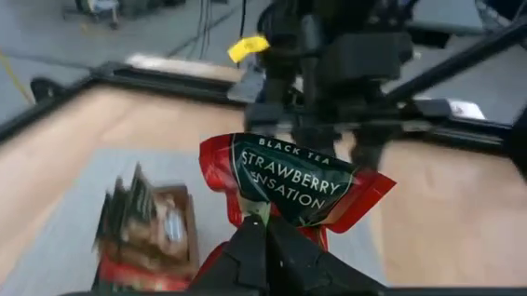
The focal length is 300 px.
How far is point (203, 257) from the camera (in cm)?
30.4
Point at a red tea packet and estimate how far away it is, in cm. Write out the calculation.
Pixel: (320, 192)
Edge pixels: (201, 167), (366, 211)
Apparent span = √((366 - 201)² + (211 - 167)²) = 171 px
Real span ≈ 6.9 cm
Distance from the camera = focal length · real span / apparent span = 300 · 6.9 / 171 = 12.1 cm
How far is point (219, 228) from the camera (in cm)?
33.2
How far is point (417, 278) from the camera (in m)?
0.29
